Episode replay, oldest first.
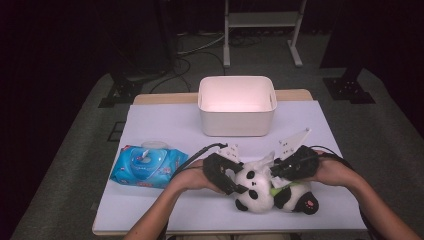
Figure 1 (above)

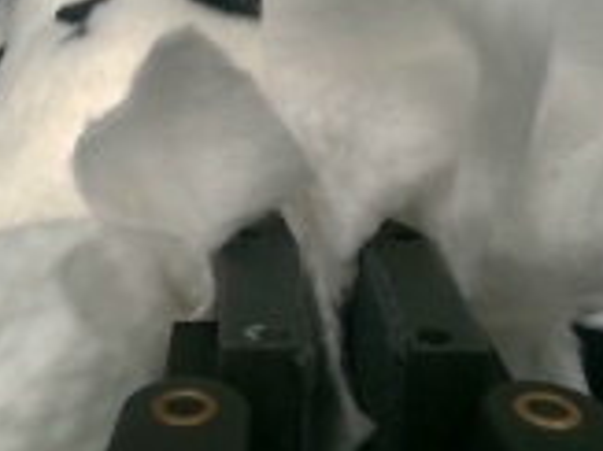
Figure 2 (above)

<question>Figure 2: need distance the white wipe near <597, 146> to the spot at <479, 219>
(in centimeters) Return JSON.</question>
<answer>{"estimate_cm": 1.7}</answer>
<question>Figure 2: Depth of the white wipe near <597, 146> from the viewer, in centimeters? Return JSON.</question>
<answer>{"estimate_cm": 10.3}</answer>
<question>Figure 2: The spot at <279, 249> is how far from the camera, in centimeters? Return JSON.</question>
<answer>{"estimate_cm": 9.8}</answer>
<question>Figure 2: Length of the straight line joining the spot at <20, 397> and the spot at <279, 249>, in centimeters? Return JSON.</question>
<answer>{"estimate_cm": 3.4}</answer>
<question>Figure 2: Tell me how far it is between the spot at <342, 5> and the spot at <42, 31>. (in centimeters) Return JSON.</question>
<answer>{"estimate_cm": 4.0}</answer>
